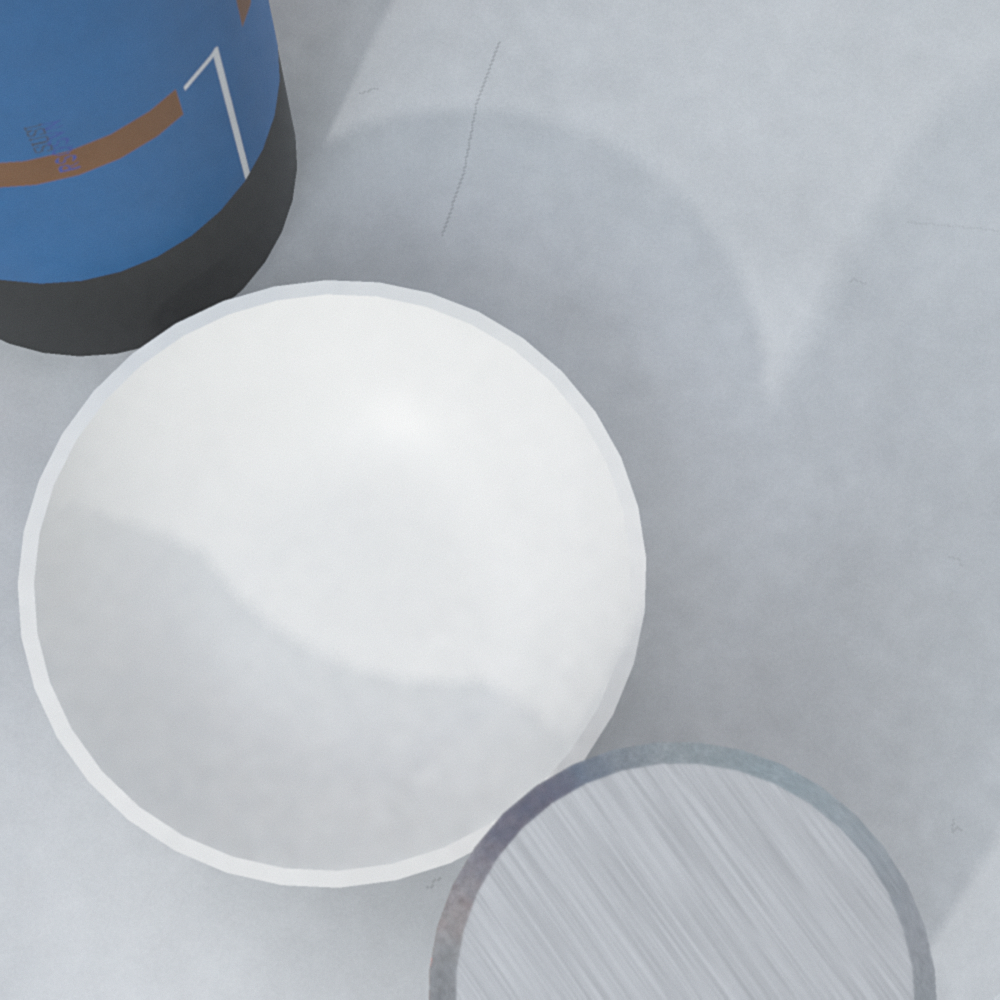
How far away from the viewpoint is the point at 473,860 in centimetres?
32.4

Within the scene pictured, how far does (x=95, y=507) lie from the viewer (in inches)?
16.92

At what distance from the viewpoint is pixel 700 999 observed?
0.32 m

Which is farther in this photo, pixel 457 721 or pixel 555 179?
pixel 555 179

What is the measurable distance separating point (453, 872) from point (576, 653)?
0.05m

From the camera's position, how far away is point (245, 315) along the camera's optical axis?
1.409ft

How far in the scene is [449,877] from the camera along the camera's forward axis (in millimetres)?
430

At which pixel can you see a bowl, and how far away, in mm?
[331, 582], 443 mm

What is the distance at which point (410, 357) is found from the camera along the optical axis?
44.0 centimetres

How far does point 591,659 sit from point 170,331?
103 millimetres

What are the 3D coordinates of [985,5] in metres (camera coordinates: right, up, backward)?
(0.107, 0.109, -0.485)

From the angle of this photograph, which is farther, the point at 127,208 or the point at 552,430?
the point at 552,430

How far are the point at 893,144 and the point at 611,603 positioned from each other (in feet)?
0.42

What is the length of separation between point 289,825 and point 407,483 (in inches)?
2.97

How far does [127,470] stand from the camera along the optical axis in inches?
17.10

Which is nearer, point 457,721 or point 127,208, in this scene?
point 127,208

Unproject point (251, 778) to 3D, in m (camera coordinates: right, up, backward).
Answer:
(-0.048, -0.054, -0.427)

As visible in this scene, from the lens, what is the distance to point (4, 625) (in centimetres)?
44.5
